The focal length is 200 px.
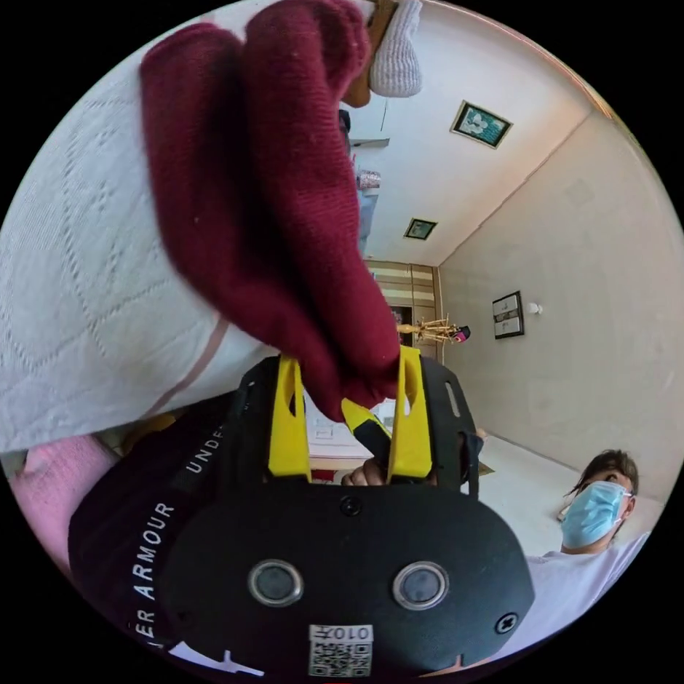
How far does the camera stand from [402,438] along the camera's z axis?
0.070m

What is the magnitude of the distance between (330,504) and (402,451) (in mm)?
33

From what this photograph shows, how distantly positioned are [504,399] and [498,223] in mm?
2881

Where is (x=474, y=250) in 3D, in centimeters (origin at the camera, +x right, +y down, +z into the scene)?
(258.0, -179.8, 327.2)

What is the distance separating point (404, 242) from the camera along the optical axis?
4.017 meters

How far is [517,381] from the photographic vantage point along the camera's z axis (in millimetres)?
2280

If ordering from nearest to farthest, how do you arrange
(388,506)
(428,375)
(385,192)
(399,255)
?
(388,506), (428,375), (385,192), (399,255)

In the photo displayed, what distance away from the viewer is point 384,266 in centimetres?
491.1

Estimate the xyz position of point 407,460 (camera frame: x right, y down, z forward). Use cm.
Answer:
(2.3, 4.2, 6.2)

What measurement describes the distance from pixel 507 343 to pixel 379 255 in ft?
11.058

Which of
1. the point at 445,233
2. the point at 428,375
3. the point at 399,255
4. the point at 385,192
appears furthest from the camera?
the point at 399,255

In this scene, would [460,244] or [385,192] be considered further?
[460,244]

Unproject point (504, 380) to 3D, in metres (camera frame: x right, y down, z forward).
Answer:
(2.528, 0.568, 2.543)

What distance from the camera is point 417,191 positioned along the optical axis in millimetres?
2543

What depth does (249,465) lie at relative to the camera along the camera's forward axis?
0.060m

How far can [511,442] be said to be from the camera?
2153 mm

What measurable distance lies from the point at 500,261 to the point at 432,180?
1670mm

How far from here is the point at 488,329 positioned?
3003 millimetres

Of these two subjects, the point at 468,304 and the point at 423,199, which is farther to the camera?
the point at 468,304

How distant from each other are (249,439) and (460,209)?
409.3cm

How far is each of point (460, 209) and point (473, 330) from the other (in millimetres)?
2221

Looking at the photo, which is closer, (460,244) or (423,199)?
(423,199)

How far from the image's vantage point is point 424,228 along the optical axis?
3.448m
